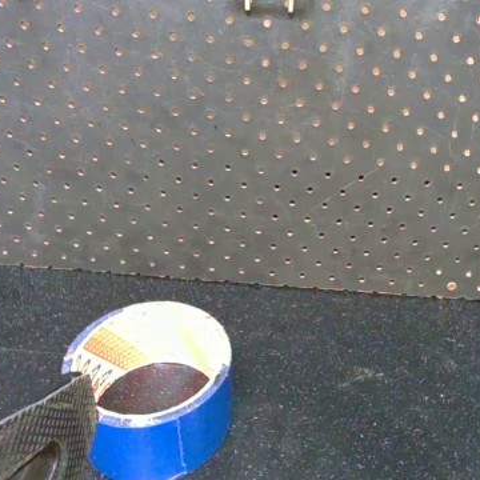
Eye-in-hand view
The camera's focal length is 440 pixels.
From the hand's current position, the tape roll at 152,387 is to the left.
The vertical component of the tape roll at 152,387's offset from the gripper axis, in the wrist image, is 5 inches down.
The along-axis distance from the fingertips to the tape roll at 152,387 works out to 5 inches.
